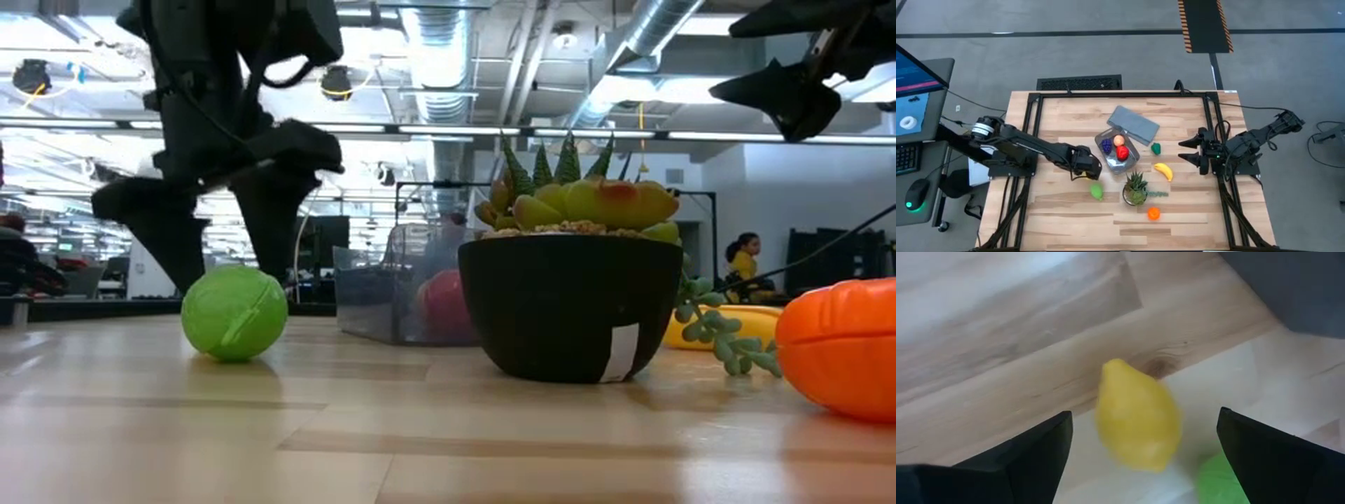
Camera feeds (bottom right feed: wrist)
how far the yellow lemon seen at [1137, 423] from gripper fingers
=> 6 millimeters
